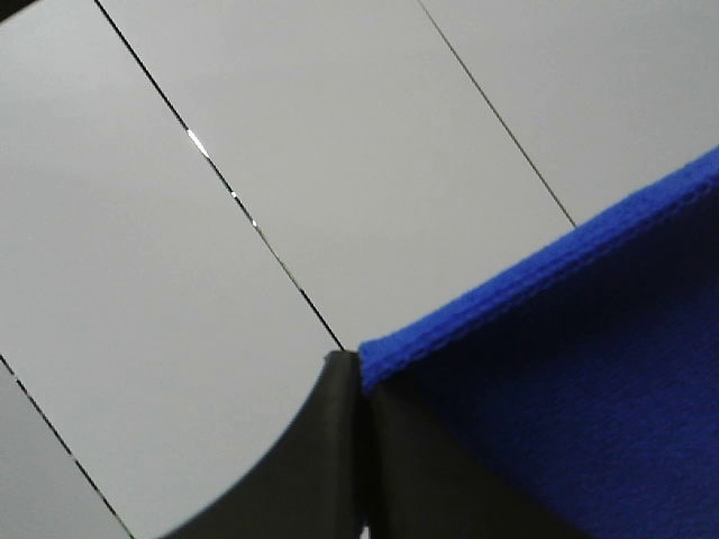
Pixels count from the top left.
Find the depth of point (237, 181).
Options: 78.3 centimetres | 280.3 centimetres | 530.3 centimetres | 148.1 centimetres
78.3 centimetres

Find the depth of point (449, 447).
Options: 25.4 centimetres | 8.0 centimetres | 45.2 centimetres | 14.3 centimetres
8.0 centimetres

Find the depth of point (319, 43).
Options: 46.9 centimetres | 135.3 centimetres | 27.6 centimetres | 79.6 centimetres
79.6 centimetres

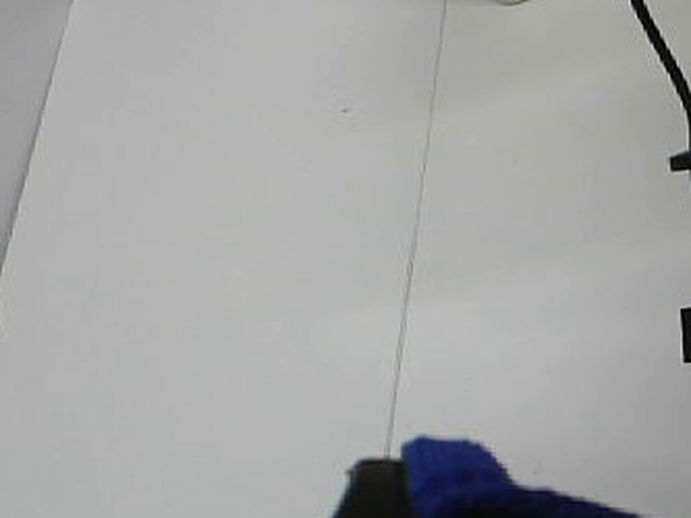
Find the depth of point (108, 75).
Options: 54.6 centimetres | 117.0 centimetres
117.0 centimetres

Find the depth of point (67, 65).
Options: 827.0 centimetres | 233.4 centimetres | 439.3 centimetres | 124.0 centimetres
124.0 centimetres

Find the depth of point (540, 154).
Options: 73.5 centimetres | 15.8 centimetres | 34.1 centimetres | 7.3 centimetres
73.5 centimetres

